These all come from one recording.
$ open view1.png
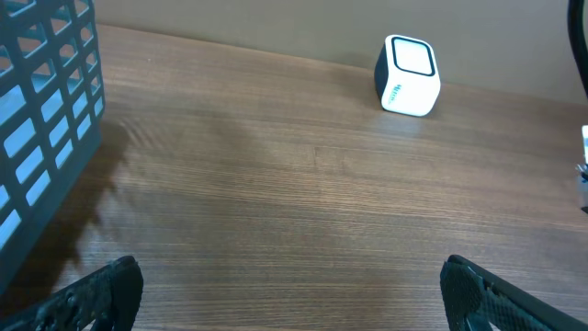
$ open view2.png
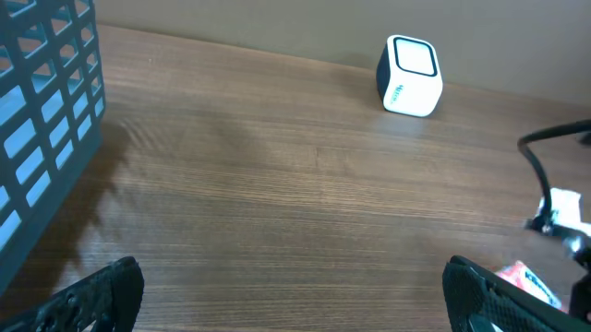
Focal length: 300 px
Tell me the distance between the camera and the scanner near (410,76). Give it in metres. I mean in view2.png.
Approximately 0.466 metres
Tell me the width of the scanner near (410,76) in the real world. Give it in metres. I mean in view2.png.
Approximately 0.111 metres
